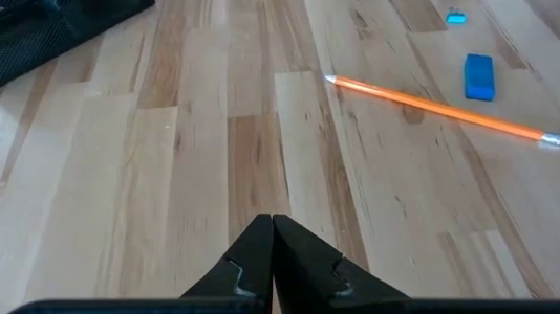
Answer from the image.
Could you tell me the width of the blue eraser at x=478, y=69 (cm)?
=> roughly 2.3 centimetres
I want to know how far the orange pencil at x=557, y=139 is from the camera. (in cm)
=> roughly 25.3 centimetres
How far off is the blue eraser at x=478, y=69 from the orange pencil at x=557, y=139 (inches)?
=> roughly 3.2 inches
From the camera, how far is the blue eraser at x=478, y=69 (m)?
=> roughly 0.292 metres
